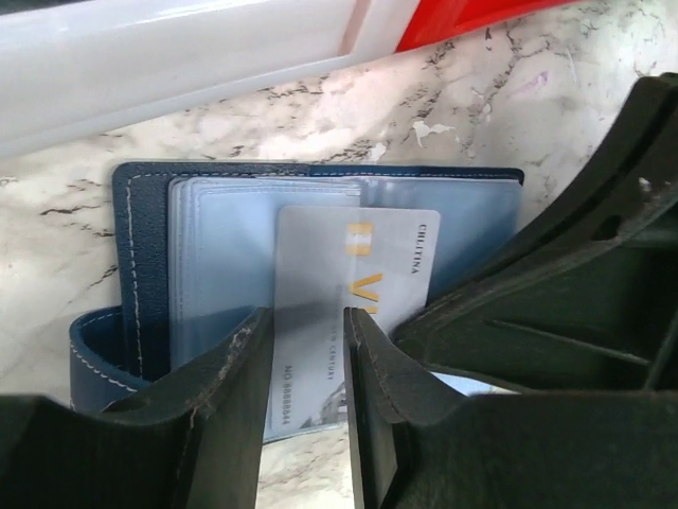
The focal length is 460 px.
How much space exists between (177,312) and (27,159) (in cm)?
5.5

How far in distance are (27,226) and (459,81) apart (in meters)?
0.151

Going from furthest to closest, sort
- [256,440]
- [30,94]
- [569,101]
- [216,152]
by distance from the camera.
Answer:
[569,101] > [216,152] > [256,440] > [30,94]

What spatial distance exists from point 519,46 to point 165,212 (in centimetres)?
15.3

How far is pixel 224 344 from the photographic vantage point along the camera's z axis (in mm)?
106

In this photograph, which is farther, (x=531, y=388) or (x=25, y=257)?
(x=531, y=388)

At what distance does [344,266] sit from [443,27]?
77 mm

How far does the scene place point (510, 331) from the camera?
0.507 feet

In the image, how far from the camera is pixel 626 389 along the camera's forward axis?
0.484 feet

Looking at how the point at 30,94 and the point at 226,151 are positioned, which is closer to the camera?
the point at 30,94

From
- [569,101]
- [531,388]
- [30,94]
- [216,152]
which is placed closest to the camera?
[30,94]

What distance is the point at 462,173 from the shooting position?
17.8 cm

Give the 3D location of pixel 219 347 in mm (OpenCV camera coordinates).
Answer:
(-27, 21, 104)

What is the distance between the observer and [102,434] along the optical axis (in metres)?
0.041

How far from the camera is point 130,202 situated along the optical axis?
0.398 feet

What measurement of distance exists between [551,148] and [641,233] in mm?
99

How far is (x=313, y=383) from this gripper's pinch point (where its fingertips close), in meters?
0.031

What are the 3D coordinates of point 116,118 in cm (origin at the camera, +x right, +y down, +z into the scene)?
(-4.7, -2.9, 9.5)

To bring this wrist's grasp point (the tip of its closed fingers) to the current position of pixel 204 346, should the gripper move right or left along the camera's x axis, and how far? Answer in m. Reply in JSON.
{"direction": "left", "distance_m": 0.032}

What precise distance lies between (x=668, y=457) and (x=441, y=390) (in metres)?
0.051

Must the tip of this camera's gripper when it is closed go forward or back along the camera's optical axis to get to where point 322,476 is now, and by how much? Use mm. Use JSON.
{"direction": "forward", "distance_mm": 46}

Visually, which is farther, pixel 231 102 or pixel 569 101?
pixel 569 101

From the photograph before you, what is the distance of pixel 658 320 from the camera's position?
0.136m

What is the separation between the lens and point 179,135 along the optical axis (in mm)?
128

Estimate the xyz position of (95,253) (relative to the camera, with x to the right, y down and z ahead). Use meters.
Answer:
(-0.067, 0.000, 0.124)

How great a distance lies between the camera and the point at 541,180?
217 millimetres

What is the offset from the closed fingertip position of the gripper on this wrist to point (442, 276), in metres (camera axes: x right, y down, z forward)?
(0.050, -0.012, 0.029)
